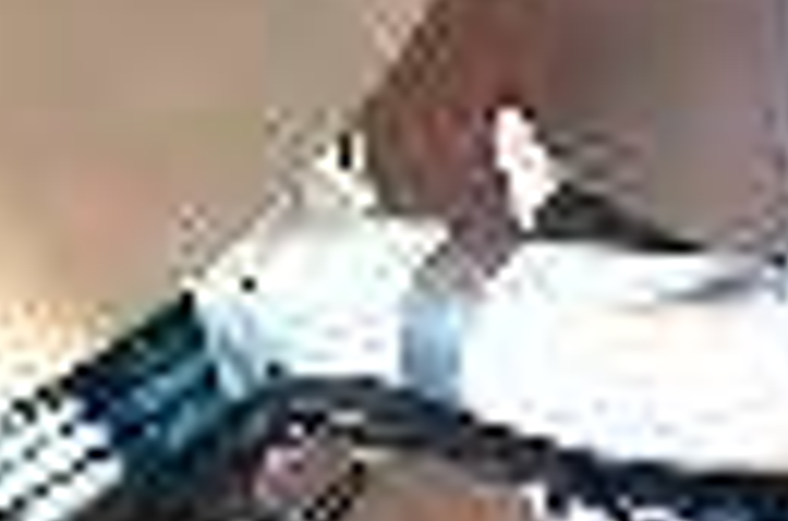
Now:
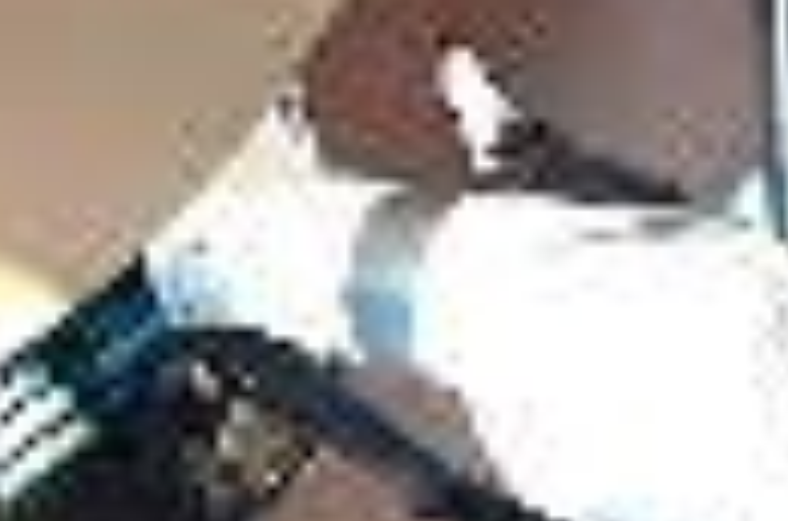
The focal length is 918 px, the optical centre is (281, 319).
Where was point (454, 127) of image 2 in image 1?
[503, 191]
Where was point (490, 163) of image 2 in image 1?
[542, 221]
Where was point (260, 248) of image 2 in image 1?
[311, 287]
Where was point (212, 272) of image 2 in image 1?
[260, 311]
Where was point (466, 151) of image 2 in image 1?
[515, 216]
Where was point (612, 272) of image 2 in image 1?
[678, 323]
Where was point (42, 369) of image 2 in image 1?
[80, 401]
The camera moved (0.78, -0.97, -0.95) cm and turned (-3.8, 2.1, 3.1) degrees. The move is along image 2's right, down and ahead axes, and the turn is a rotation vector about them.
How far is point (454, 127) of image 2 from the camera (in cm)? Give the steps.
In image 1: (503, 191)
Lens distortion: small
Without the rotation = (503, 191) rotated by (3.8, -2.1, -3.1) degrees = (461, 119)
Shift in y = 119 − 127 = -8 px, too small to triangulate
Depth ≈ 175.0 cm
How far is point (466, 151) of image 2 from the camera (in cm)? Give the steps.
In image 1: (515, 216)
Lens distortion: small
Without the rotation = (515, 216) rotated by (3.8, -2.1, -3.1) degrees = (474, 143)
Shift in x = 474 − 466 = 8 px, too small to triangulate
Depth ≈ 179.1 cm
